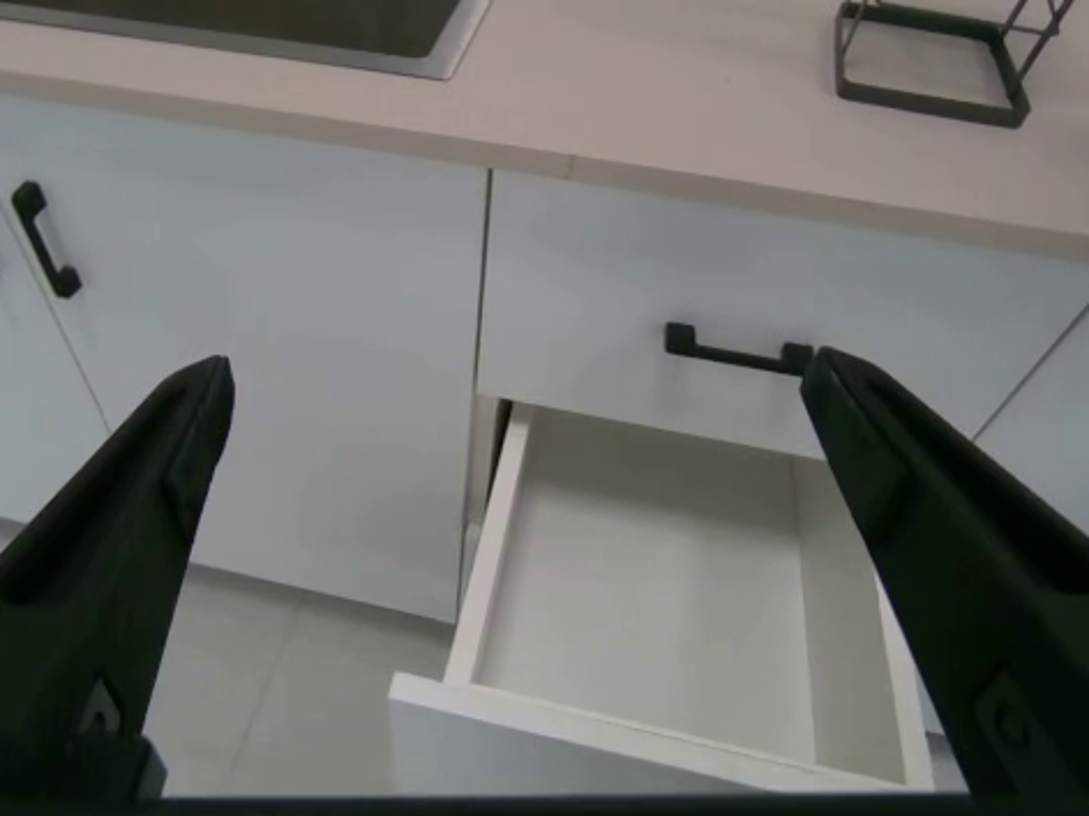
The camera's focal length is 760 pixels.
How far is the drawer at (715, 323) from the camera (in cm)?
51.8
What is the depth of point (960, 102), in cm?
49.6
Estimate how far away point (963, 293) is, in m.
0.47
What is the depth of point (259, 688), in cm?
99.4
